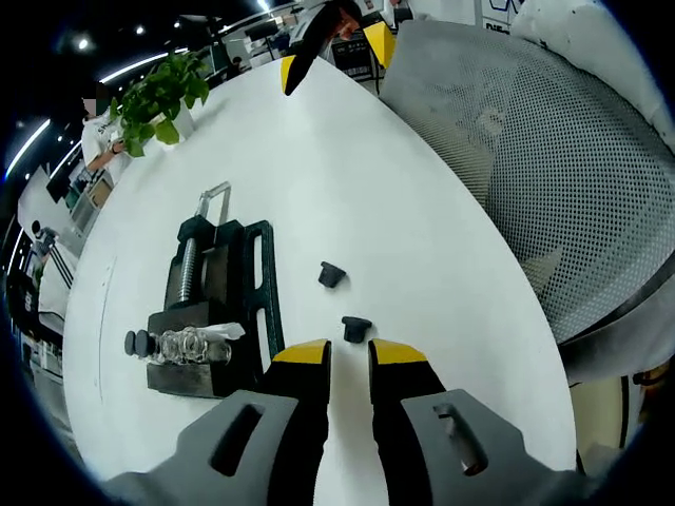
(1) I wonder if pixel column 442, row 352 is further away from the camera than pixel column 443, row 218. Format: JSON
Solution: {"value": false}
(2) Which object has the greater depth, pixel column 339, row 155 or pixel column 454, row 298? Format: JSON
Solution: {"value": "pixel column 339, row 155"}
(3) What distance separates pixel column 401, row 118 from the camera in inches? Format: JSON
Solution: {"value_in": 10.8}
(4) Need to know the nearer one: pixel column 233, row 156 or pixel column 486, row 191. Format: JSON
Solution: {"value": "pixel column 486, row 191"}
